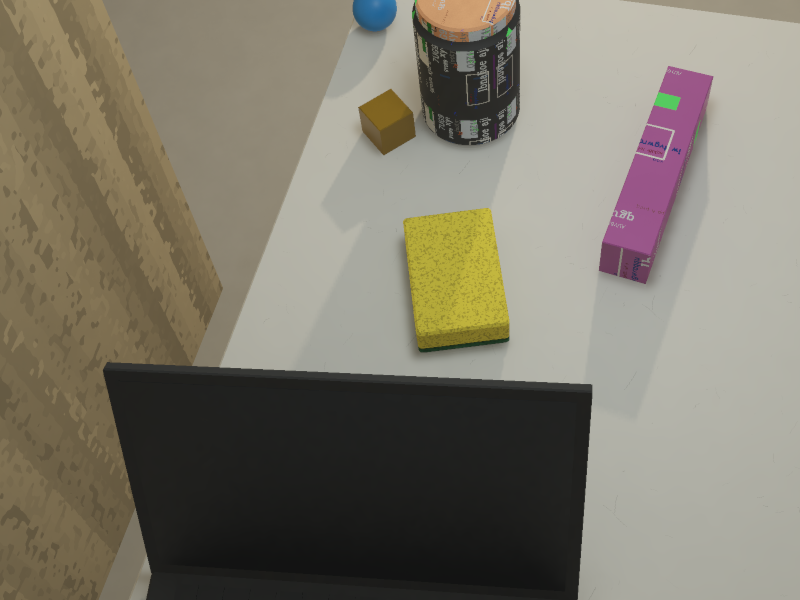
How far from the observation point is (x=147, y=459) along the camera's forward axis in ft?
2.513

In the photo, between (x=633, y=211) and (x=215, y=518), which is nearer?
(x=215, y=518)

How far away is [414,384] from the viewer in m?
0.701

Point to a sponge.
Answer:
(456, 280)

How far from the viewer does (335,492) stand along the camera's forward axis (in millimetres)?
762

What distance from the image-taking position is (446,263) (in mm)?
923

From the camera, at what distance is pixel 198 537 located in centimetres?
80.4

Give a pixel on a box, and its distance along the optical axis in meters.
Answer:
[655, 175], 0.933 meters

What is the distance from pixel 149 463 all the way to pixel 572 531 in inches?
11.19

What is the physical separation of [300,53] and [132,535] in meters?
0.934

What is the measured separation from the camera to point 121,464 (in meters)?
1.605

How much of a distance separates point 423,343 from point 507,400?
21.2 centimetres

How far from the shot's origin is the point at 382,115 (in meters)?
1.001

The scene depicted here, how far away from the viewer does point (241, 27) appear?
84.93 inches

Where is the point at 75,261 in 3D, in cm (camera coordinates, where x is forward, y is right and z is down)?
(137.1, -38.7, -4.6)

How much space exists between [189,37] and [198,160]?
0.969 ft

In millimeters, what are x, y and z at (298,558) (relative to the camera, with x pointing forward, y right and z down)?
(804, -71, 181)

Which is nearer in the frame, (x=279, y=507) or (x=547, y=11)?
(x=279, y=507)

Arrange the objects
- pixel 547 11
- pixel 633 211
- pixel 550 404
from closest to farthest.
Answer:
pixel 550 404 → pixel 633 211 → pixel 547 11
